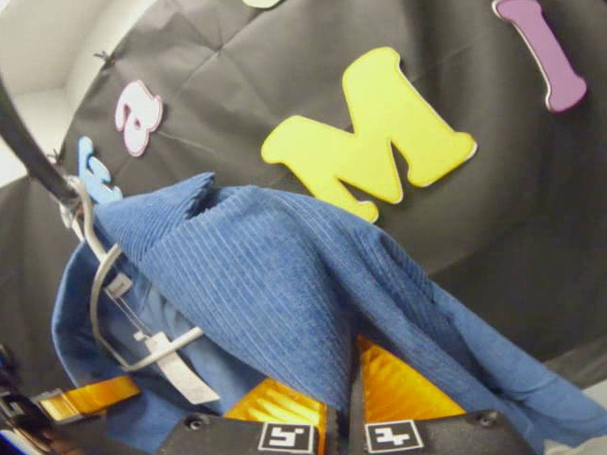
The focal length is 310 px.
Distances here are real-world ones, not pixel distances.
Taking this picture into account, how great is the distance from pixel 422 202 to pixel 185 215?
50.6 cm

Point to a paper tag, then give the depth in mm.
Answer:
(180, 364), 203 mm

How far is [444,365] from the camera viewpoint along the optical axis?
117 mm

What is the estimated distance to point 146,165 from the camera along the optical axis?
73.9cm

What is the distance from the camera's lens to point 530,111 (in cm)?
41.0

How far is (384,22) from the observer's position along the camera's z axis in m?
0.441

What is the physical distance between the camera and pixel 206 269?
0.405 feet

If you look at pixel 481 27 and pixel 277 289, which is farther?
pixel 481 27

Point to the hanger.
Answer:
(97, 287)

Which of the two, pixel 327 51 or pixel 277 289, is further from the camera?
pixel 327 51

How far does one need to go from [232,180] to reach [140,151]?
33.3 cm

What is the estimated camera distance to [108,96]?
0.714 m

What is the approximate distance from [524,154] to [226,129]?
0.627 metres

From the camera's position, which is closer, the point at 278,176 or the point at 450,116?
the point at 450,116

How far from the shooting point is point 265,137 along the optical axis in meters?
0.599

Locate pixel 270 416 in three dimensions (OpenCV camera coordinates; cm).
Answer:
(-1.3, 7.2, 8.3)

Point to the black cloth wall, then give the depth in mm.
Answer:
[583,233], 469 mm

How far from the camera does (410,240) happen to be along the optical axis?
589mm

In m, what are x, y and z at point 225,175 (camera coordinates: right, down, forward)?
(-0.180, -0.132, 0.662)

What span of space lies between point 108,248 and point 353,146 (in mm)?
465
